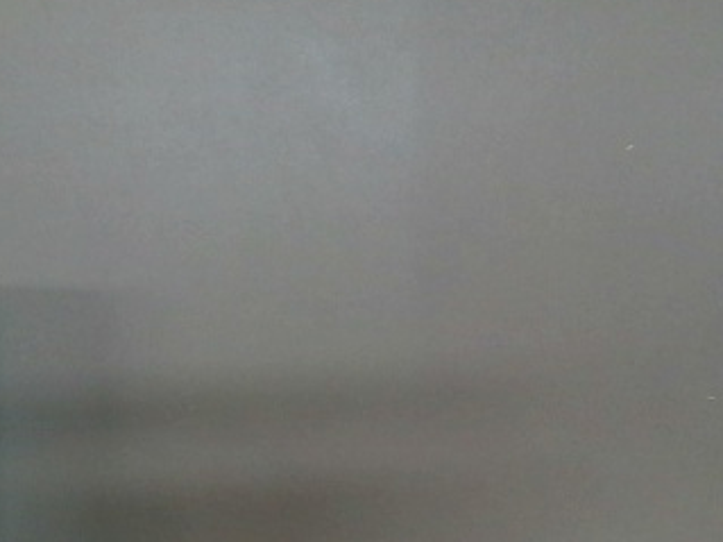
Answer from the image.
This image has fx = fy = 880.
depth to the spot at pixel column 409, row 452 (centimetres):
58.8
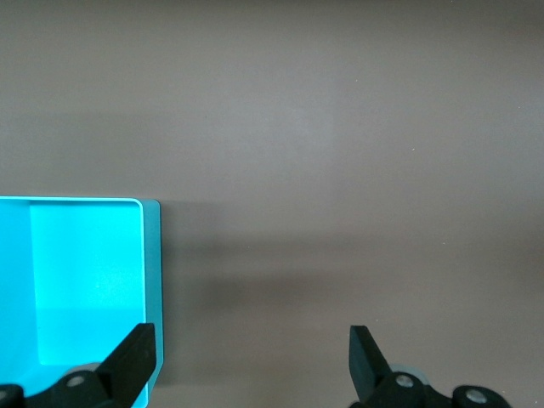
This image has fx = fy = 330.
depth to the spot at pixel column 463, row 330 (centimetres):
60.2
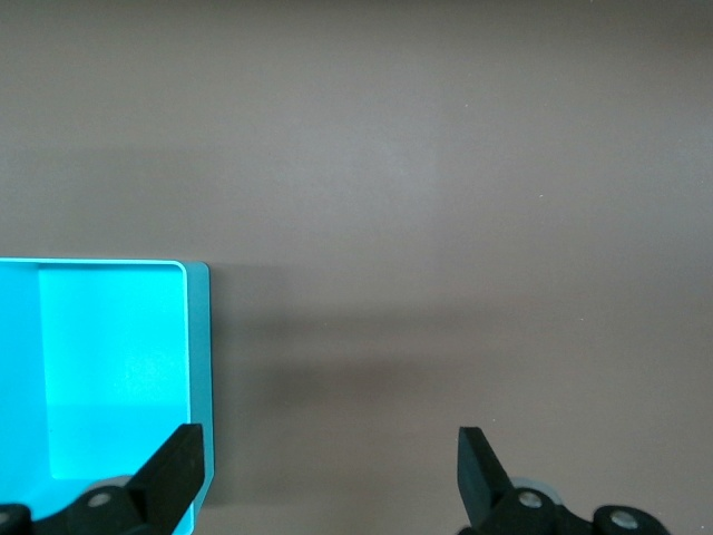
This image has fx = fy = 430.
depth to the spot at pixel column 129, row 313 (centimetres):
56.8
